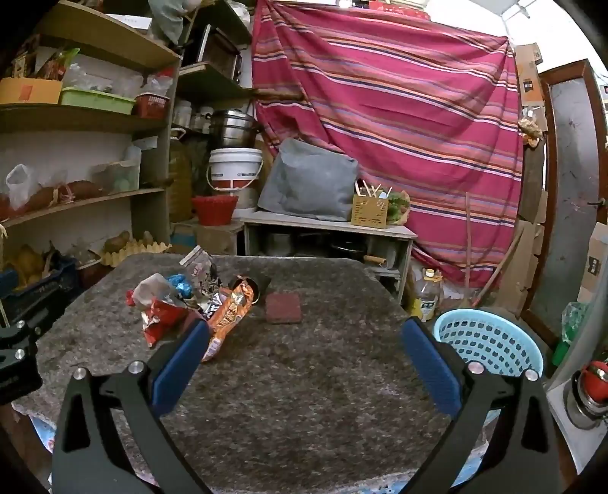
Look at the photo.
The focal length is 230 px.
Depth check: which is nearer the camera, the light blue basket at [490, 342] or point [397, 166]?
The light blue basket at [490, 342] is the nearer one.

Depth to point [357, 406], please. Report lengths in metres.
I'd say 0.219 m.

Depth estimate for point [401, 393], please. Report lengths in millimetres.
Somewhere near 232 mm.

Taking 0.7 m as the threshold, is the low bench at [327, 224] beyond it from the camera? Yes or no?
Yes

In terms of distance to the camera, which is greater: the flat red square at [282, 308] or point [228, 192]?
Point [228, 192] is the more distant one.

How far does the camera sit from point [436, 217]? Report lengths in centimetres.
Roughly 126.0 cm.

